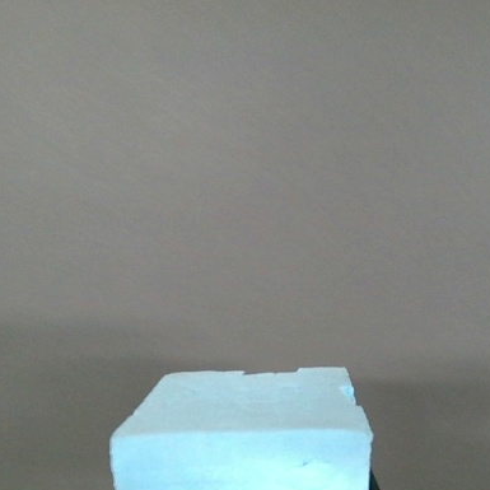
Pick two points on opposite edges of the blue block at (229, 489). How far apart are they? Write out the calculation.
True size ~ 6.0 cm
Opposite edges: (116, 489), (367, 489)
Apparent size = 367 - 116 = 251 px
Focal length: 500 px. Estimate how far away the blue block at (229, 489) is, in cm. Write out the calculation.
Depth = focal length * true size / apparent size = 500 * 6.0 / 251 = 12.0 cm
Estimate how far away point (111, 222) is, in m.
0.286
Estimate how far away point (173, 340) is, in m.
0.294
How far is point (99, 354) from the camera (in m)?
0.299
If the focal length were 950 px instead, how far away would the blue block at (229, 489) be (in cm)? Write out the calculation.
Depth = focal length * true size / apparent size = 950 * 6.0 / 251 = 22.7 cm
